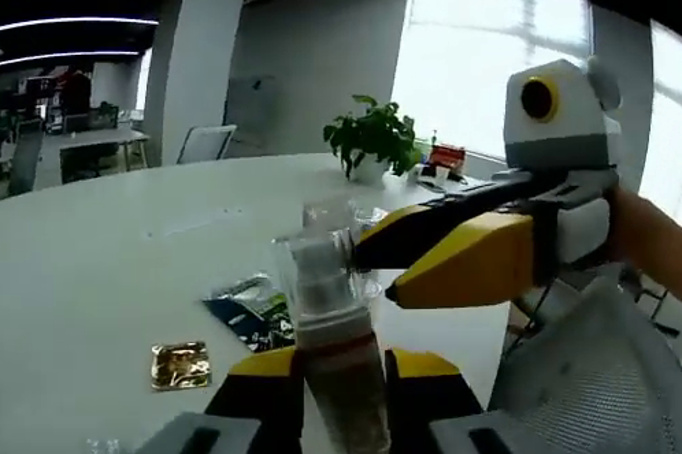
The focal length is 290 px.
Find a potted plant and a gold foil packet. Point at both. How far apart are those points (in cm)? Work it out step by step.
Potted plant: at (373, 142), depth: about 101.1 cm
Gold foil packet: at (181, 365), depth: about 23.1 cm
Gap across the image: about 49.8 cm
Depth gap = 101.1 - 23.1 = 78.0 cm
Total distance = sqrt(gap across the image^2 + depth gap^2) = sqrt(49.8^2 + 78.0^2) = 92.5 cm
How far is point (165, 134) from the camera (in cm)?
228.7
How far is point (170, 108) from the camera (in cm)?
223.8
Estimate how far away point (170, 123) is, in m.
2.297
